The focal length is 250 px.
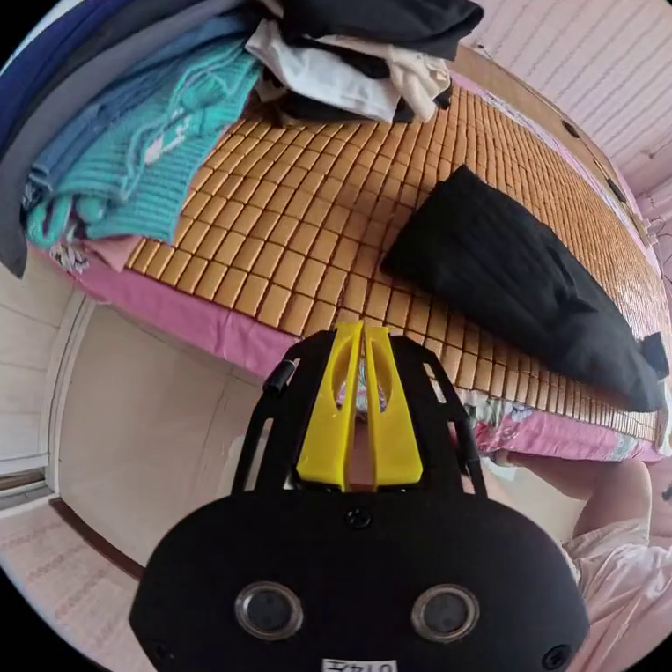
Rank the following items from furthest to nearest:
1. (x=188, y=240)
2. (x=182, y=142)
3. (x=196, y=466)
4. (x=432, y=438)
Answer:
1. (x=196, y=466)
2. (x=188, y=240)
3. (x=182, y=142)
4. (x=432, y=438)

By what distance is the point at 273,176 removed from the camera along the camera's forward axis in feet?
0.93

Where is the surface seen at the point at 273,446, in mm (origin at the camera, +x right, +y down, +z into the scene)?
(-19, 33, 69)

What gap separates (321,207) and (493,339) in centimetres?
28.3

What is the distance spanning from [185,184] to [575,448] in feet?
2.30

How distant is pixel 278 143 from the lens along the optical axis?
0.986ft

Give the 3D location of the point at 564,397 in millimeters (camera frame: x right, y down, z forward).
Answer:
(376, 111, 295)

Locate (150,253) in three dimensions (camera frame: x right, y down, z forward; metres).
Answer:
(-0.230, -0.096, 0.248)

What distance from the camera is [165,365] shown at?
0.74 meters

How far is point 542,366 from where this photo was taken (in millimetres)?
298

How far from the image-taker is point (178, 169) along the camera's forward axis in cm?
18.1

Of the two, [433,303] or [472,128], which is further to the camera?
[472,128]

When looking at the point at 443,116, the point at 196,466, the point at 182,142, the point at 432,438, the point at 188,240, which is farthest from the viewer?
the point at 196,466

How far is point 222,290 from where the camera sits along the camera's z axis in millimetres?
248

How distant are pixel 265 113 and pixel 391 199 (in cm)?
28.0

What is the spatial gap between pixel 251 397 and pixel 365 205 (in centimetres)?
67.3

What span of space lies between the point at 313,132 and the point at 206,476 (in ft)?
3.12

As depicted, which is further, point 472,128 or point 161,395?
point 161,395

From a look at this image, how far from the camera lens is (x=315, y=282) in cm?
26.0

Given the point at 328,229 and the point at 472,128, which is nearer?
the point at 328,229

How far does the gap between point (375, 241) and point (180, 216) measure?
0.25 meters

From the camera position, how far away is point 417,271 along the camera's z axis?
0.864ft

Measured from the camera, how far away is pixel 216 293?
24.7 centimetres
